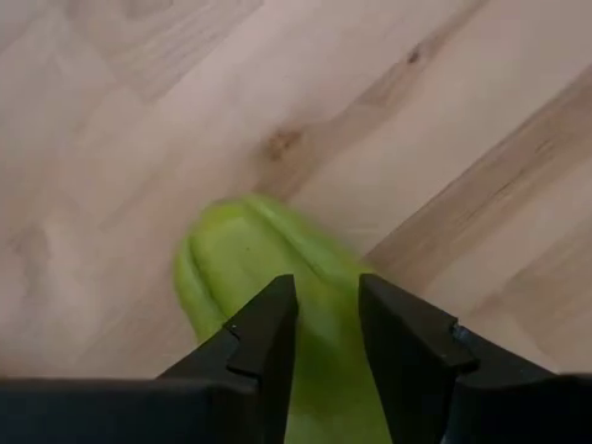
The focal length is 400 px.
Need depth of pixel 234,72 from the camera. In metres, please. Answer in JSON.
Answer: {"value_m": 0.141}
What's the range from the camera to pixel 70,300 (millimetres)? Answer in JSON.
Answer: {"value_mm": 153}
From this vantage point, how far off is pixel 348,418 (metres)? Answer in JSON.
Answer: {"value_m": 0.117}
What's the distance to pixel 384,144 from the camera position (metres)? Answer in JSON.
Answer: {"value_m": 0.147}
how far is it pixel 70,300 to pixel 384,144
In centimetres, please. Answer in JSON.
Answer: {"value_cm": 13.4}
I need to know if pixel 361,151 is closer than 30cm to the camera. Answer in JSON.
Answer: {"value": true}
